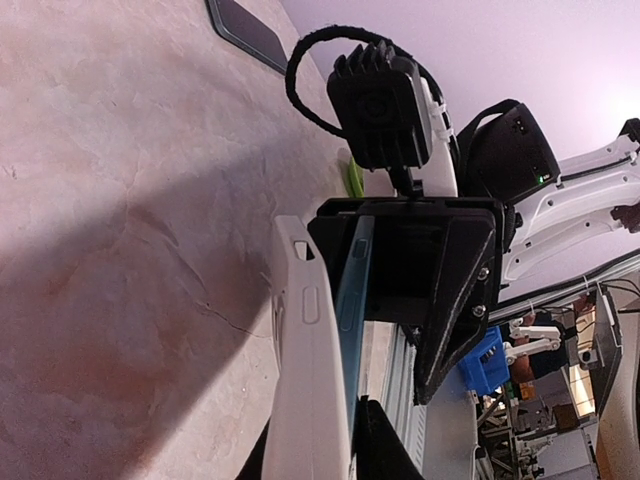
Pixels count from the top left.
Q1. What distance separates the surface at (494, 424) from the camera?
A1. 3.169 m

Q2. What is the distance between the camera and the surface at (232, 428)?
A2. 0.156 m

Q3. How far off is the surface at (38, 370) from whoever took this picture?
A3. 0.087 m

